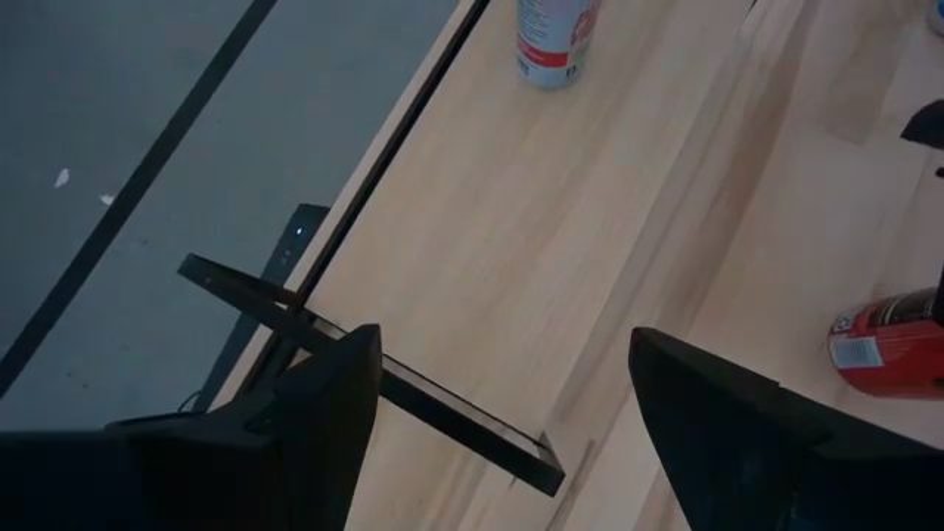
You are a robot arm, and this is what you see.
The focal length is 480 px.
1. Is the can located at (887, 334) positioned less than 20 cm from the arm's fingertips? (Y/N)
N
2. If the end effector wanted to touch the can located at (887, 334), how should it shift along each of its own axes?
25.2 cm right, 8.5 cm down and 17.3 cm forward
